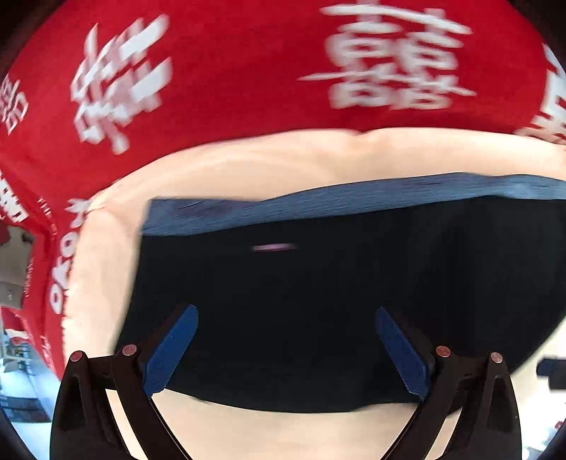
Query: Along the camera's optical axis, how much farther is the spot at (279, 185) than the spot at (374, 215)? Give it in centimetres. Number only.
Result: 5.2
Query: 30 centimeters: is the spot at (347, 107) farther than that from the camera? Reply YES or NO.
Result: NO.
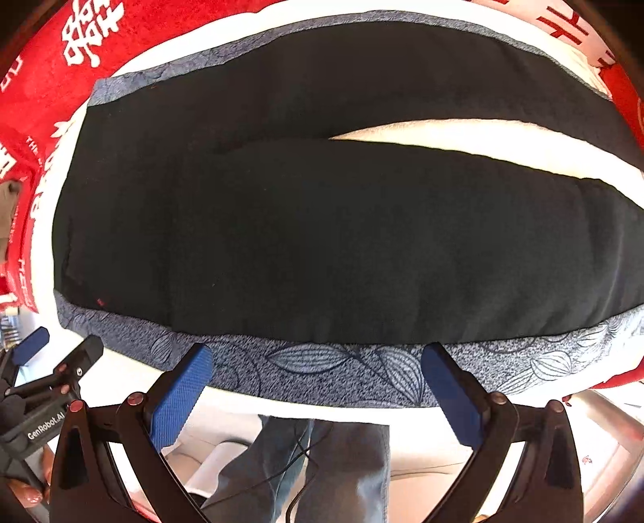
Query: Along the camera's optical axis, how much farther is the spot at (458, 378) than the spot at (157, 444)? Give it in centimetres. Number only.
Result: 2.3
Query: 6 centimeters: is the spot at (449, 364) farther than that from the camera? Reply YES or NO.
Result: YES.
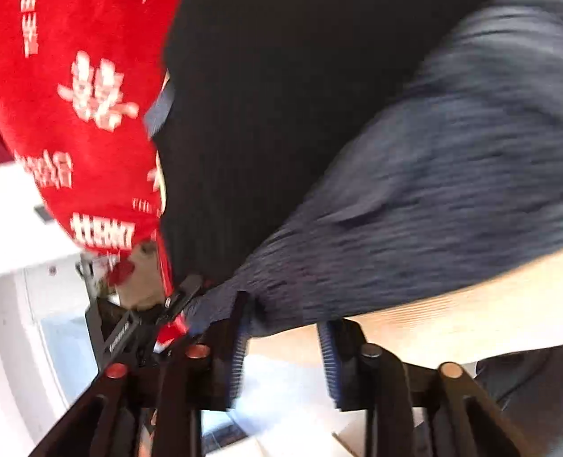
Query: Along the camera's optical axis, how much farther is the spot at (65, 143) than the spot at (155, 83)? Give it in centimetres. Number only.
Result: 9.8
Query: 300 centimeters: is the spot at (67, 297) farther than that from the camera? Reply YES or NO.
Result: NO.
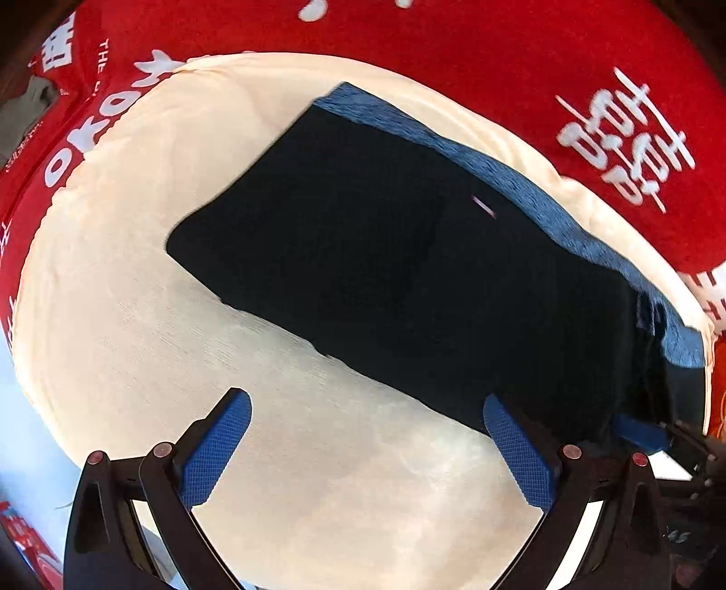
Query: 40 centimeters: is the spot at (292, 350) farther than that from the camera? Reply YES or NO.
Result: NO.
